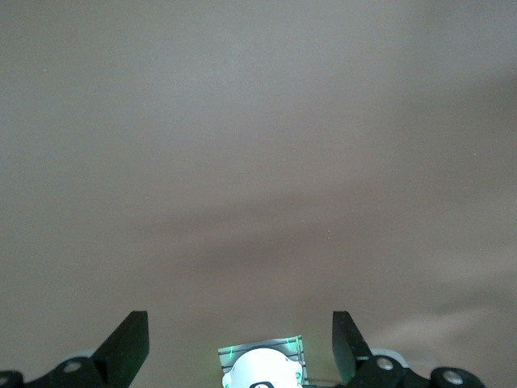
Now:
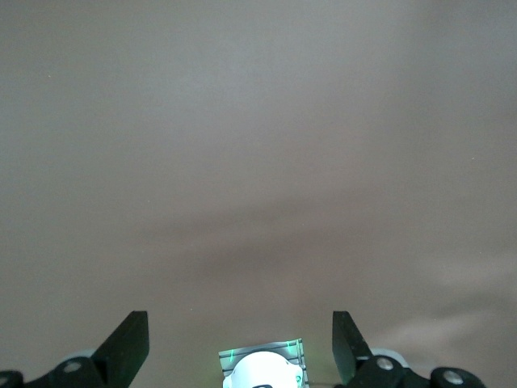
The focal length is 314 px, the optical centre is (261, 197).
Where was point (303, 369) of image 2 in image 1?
[302, 365]
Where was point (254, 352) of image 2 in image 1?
[253, 349]
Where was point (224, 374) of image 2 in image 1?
[224, 371]
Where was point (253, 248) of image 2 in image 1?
[252, 245]
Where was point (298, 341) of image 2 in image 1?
[298, 338]
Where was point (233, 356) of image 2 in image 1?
[232, 352]
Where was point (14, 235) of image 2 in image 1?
[11, 232]
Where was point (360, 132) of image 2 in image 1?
[361, 127]
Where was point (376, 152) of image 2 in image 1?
[377, 148]
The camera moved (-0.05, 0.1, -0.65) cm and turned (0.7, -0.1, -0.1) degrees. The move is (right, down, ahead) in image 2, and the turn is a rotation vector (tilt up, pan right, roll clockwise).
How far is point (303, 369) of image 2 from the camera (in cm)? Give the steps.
In image 1: (302, 365)
Lens distortion: small
Without the rotation = (302, 365) rotated by (-0.7, 0.1, 0.1) degrees = (303, 370)
Disparity in y = 370 - 369 = 1 px, too small to triangulate
Depth ~ 74.1 cm
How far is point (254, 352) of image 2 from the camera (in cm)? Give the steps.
In image 1: (253, 349)
Lens distortion: small
Without the rotation = (253, 349) rotated by (-0.7, 0.1, 0.1) degrees = (253, 354)
Disparity in y = 354 - 352 = 2 px, too small to triangulate
Depth ~ 72.2 cm
